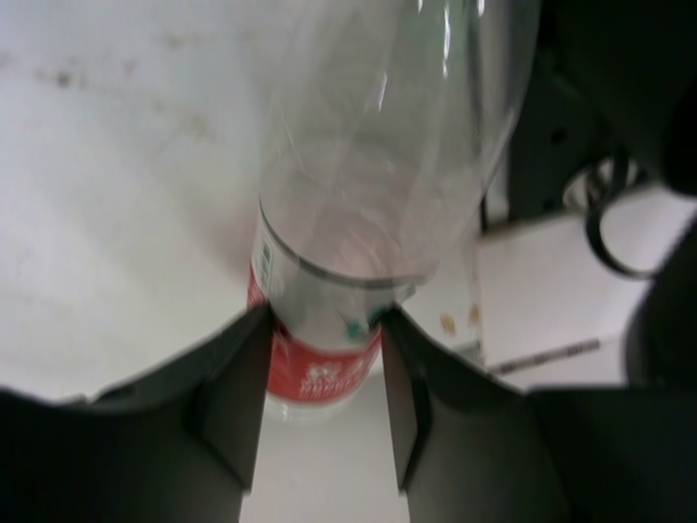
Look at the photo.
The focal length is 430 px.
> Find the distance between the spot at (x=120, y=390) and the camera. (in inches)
approx. 2.9 inches
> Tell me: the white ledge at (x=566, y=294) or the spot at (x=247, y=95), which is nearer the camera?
the spot at (x=247, y=95)
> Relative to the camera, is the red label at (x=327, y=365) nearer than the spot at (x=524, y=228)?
yes
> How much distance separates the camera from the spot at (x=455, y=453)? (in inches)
approx. 2.8 inches
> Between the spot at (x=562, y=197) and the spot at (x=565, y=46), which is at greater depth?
the spot at (x=562, y=197)
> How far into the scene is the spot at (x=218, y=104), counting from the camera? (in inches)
approx. 5.4 inches
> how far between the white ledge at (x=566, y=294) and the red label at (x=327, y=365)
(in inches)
approx. 7.8 inches
